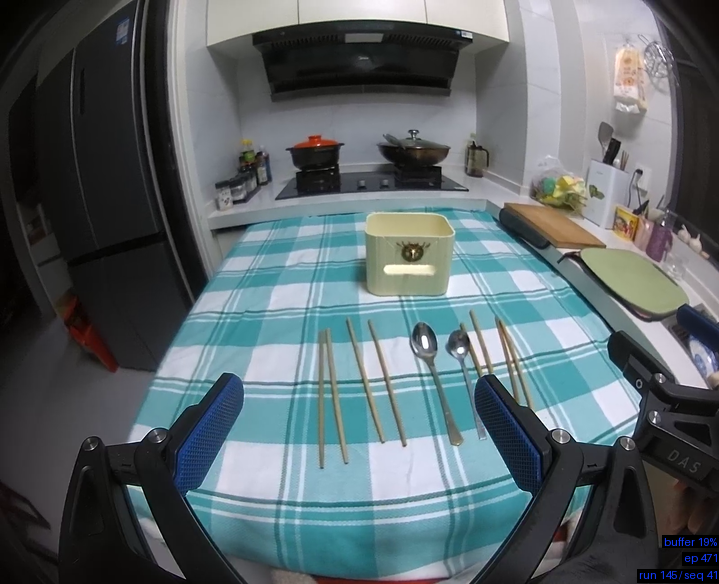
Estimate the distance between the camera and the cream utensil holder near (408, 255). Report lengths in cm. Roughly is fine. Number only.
48
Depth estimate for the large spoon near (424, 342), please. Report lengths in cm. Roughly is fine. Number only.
40
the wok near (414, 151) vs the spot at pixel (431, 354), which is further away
wok near (414, 151)
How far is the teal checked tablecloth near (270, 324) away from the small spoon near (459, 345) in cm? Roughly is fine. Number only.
32
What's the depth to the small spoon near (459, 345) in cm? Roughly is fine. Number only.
39
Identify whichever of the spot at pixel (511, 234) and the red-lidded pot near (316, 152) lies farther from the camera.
red-lidded pot near (316, 152)
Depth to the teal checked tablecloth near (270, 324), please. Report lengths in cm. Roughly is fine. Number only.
48
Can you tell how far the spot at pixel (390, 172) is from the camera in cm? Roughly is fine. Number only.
129
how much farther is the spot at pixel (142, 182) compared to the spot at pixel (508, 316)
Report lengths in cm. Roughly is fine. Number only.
25
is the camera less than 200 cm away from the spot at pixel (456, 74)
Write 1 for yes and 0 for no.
1
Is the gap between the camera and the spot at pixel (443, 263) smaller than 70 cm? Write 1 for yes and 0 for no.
1
